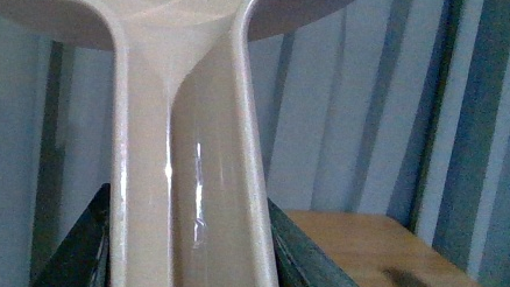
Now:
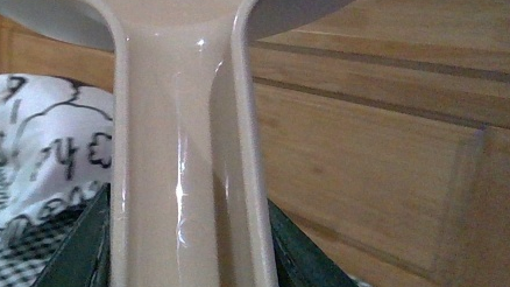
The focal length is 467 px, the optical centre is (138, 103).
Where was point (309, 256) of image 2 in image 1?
on the gripper
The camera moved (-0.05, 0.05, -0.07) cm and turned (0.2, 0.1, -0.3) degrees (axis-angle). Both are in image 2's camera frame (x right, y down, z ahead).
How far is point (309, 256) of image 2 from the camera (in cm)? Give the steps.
Same point in image 1: it moves with the camera, so can't triangulate
Depth ≈ 7.7 cm
